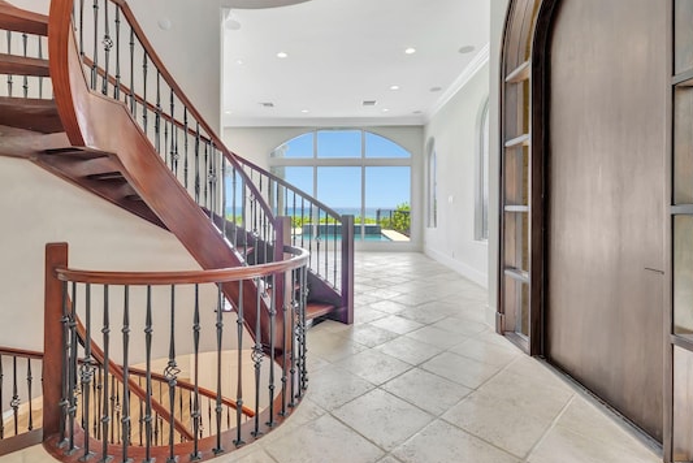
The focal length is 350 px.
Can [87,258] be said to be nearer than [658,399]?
No

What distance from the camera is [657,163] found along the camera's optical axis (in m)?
1.90

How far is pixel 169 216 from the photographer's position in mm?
2791

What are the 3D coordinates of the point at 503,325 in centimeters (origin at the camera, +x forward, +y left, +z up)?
(332, -140, -84)

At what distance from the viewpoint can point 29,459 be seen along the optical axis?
5.39 feet

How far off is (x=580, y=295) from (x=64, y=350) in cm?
319

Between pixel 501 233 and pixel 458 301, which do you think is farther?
pixel 458 301

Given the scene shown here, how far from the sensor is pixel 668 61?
1687mm

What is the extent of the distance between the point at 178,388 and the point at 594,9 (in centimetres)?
544

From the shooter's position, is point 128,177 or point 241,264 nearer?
point 128,177

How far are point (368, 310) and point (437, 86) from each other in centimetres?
436

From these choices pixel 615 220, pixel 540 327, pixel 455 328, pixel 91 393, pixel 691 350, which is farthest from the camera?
pixel 91 393

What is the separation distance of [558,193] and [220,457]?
2783 millimetres

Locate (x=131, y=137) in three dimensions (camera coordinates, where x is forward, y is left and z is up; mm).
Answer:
(2459, 1595, 703)

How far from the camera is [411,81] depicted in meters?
6.04

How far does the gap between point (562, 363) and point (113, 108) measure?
12.1 ft

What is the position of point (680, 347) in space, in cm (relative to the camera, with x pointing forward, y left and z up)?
(172, -149, -52)

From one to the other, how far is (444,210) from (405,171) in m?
2.04

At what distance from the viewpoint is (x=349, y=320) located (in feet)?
11.8

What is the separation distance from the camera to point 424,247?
8.96m

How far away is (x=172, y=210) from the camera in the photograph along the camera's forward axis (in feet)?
9.14

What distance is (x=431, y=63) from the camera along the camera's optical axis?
5278 mm

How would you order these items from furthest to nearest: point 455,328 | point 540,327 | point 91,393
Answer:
point 91,393, point 455,328, point 540,327
